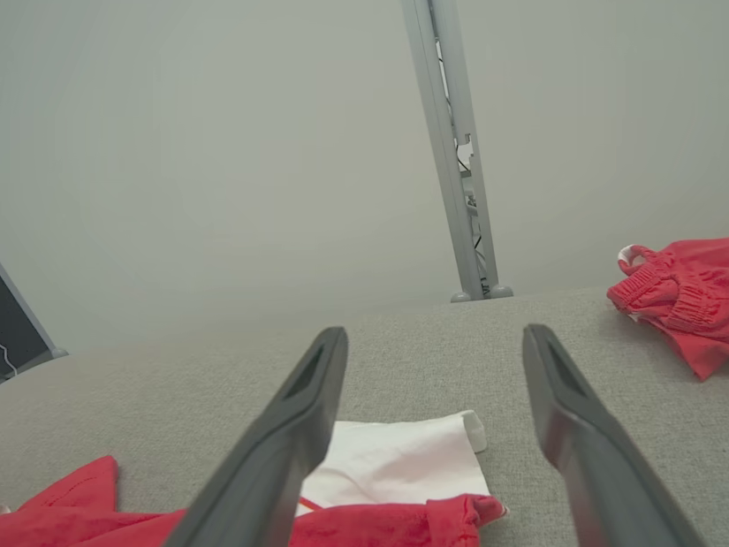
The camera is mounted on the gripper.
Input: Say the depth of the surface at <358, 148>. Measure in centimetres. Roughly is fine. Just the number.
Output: 71
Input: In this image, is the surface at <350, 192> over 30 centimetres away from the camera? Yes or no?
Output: Yes
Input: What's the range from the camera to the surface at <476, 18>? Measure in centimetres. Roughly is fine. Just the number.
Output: 59
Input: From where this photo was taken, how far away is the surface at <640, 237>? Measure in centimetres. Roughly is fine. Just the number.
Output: 65
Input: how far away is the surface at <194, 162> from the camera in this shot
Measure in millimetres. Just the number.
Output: 798
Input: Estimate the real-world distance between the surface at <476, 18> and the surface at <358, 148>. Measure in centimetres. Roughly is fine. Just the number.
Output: 26
